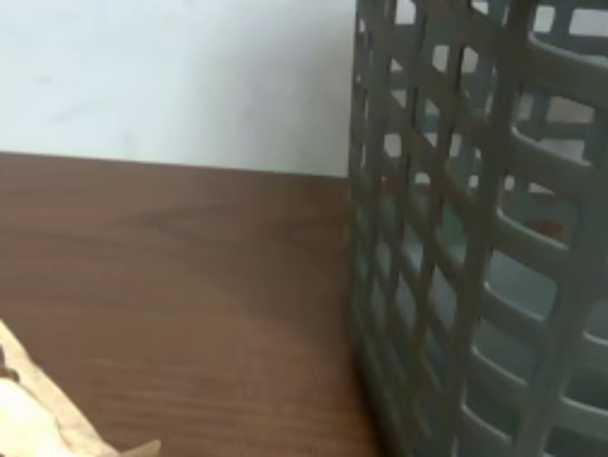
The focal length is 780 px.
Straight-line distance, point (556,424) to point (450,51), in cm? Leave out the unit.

11.0

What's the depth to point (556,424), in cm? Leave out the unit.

22.1

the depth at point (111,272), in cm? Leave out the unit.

46.4

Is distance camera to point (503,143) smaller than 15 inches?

Yes

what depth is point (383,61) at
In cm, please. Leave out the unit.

30.5

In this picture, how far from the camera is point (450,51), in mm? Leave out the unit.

234

